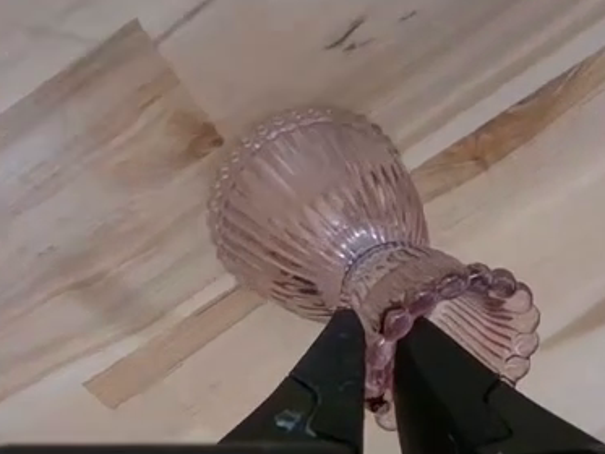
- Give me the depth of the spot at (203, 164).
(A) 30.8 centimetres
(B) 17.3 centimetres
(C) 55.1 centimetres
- (B)
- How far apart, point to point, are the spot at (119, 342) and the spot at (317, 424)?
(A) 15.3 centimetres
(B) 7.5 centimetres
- (A)
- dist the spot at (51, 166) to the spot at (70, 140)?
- 1.1 centimetres.
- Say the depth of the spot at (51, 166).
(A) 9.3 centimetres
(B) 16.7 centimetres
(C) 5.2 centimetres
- (B)
